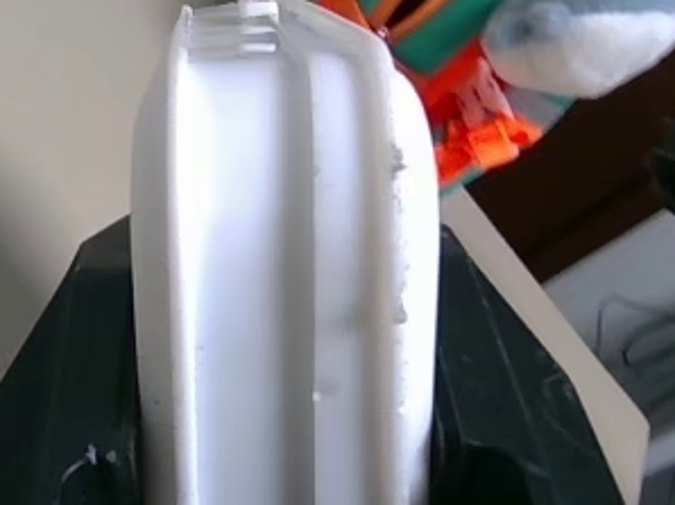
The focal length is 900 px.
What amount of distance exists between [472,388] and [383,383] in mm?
11

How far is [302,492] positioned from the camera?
0.278 feet

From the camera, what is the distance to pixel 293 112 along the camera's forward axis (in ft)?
0.280

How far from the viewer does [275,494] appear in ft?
0.277

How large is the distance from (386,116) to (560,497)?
37 millimetres

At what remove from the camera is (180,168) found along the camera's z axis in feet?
0.271

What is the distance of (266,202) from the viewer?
8.4cm

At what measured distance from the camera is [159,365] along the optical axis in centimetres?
8.4

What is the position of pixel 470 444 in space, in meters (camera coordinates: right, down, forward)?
(0.012, 0.017, 0.084)

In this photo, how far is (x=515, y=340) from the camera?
9.9 cm

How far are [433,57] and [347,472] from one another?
404mm

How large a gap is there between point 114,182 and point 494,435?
32.9 centimetres

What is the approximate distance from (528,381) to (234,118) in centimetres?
3.9

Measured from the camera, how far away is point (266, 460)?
84 mm

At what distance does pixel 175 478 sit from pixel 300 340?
0.058ft

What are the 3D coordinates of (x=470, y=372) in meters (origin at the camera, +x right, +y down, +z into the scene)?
(0.013, 0.012, 0.093)

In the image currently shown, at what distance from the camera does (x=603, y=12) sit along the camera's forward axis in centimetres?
41.3

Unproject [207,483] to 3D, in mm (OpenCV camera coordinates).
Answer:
(-12, 22, 84)
